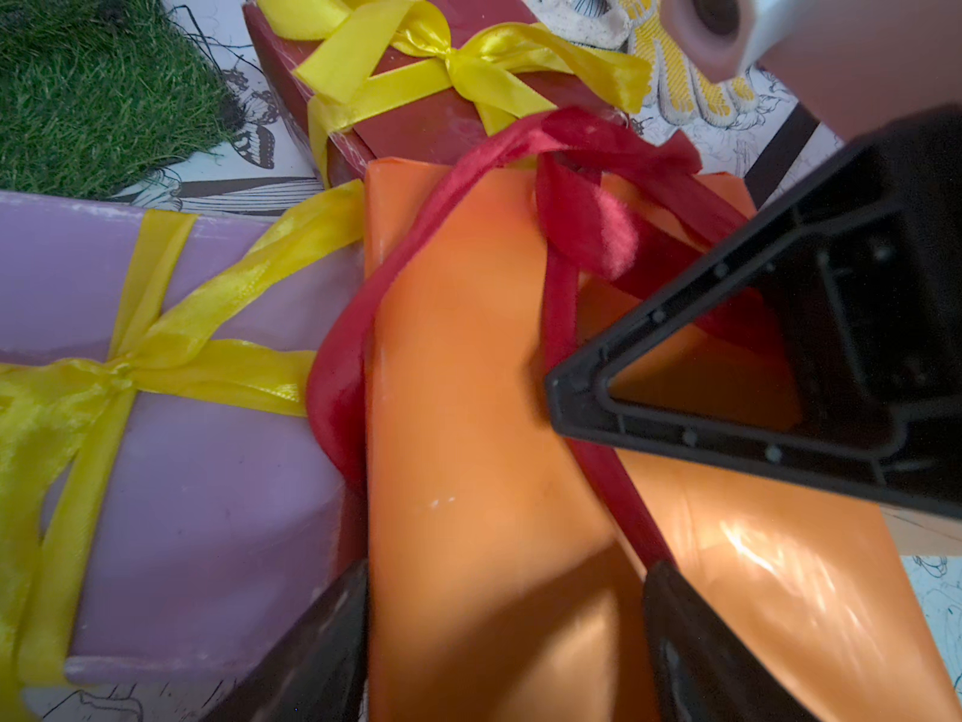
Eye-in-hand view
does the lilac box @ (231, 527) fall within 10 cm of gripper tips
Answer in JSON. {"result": true}
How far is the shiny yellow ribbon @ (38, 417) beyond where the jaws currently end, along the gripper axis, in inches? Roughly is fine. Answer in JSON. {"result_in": 1}
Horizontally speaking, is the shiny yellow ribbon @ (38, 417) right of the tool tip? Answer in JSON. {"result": false}
